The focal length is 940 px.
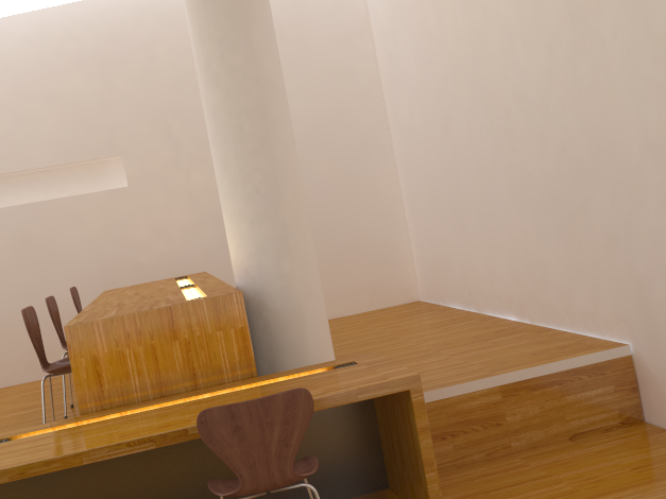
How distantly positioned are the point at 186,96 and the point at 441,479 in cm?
451

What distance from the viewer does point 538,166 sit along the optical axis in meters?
5.15

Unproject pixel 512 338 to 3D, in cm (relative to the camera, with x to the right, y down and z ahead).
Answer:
(101, 50, 529)

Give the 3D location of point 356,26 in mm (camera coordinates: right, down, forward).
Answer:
(200, -1910, 7975)

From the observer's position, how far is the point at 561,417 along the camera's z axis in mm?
4413

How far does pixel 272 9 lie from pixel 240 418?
5372 millimetres

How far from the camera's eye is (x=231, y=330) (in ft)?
13.6

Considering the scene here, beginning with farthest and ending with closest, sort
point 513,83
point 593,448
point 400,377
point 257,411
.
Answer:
point 513,83, point 593,448, point 400,377, point 257,411

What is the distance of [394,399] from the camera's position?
149 inches

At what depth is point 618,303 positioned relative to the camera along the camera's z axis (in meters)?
4.52

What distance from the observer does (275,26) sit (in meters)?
7.84

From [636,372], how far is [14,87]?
5.30 meters

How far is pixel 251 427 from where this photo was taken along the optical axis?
10.3 feet

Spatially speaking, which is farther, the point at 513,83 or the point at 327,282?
the point at 327,282

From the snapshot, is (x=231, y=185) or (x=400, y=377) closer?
(x=400, y=377)

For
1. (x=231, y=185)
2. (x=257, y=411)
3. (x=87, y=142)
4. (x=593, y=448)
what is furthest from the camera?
(x=87, y=142)

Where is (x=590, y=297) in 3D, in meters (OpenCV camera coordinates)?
(1.33, 0.25, 4.83)

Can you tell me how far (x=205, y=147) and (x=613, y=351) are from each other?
4271 millimetres

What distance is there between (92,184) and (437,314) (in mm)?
3045

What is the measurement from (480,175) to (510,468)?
2.39 meters

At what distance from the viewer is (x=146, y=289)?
6.10 metres

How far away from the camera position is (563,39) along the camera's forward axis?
4.55m

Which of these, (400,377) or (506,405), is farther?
(506,405)
